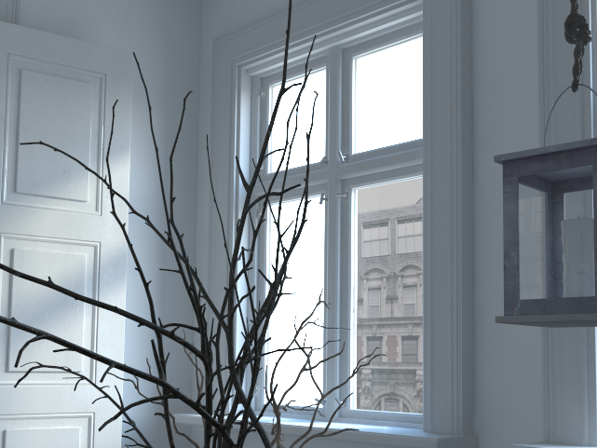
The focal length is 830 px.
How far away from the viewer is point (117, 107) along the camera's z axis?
3653 mm

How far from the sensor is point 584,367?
2464 mm

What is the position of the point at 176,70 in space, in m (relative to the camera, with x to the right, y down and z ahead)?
(-0.60, -0.75, 4.10)

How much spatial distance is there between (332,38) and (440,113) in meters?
0.76

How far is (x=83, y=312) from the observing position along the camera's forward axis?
11.3 ft

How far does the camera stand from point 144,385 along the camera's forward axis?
3759mm

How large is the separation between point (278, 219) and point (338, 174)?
243 cm

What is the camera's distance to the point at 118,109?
3655 mm

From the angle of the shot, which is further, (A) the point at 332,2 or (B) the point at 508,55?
(A) the point at 332,2

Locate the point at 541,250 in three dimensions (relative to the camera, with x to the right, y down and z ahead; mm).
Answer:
(443, 48, 1506)

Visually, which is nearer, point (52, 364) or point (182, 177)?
point (52, 364)

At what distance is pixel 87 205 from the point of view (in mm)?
3518

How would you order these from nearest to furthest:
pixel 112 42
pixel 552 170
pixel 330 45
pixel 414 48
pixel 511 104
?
pixel 552 170, pixel 511 104, pixel 414 48, pixel 330 45, pixel 112 42

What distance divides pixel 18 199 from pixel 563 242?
2470 mm

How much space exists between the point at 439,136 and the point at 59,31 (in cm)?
177

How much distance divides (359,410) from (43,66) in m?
1.92

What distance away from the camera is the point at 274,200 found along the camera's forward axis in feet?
12.3

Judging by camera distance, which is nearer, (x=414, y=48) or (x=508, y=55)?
(x=508, y=55)

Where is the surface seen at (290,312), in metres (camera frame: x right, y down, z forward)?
(-0.04, 0.39, 3.63)

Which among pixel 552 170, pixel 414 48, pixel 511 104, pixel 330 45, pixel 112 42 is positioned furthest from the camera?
pixel 112 42

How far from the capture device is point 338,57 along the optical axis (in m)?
3.54

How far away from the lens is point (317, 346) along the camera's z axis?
348 centimetres

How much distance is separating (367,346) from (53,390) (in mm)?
1287
